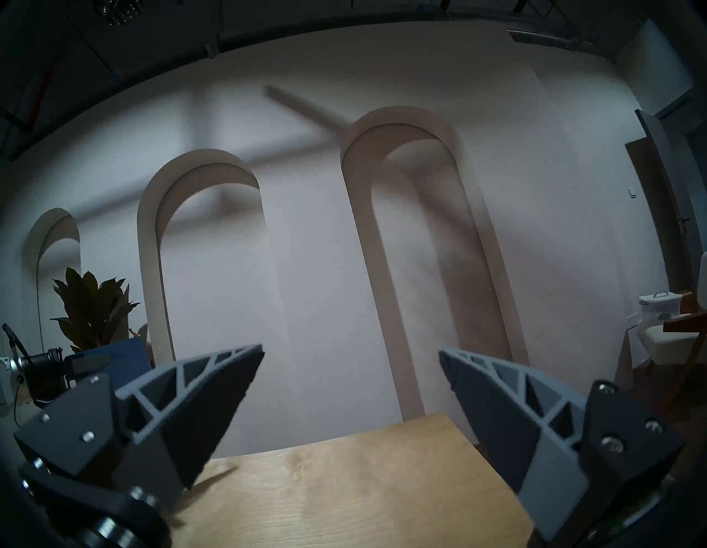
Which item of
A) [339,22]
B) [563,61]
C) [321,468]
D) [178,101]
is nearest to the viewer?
[321,468]

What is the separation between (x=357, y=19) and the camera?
172.4 cm

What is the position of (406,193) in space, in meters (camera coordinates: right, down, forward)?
(0.377, -0.534, 1.749)

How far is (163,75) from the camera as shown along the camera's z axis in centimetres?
163.5

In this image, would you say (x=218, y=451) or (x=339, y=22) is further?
(x=339, y=22)

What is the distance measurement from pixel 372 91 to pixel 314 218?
94.6 centimetres

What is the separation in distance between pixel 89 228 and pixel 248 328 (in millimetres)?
1259

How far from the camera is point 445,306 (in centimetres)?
165.4

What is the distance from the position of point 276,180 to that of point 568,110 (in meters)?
2.521

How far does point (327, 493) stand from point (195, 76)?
2.396 metres

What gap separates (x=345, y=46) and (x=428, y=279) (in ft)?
5.637

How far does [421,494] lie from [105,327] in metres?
1.657

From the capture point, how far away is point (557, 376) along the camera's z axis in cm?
141.4

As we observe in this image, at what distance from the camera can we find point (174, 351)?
158.1 cm

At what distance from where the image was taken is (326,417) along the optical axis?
138.1cm

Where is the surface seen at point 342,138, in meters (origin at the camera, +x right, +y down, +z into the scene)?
(-0.046, -0.822, 1.583)

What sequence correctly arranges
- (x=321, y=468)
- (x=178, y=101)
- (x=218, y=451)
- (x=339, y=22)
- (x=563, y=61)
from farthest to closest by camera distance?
(x=563, y=61), (x=339, y=22), (x=178, y=101), (x=218, y=451), (x=321, y=468)

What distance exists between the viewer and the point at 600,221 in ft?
5.089

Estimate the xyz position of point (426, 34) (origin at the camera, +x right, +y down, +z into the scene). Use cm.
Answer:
(57.4, -179.6, 172.7)

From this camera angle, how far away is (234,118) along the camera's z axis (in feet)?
5.214

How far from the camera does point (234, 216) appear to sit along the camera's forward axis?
1696 millimetres

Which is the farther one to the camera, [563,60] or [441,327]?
[563,60]

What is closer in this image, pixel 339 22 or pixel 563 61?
pixel 339 22
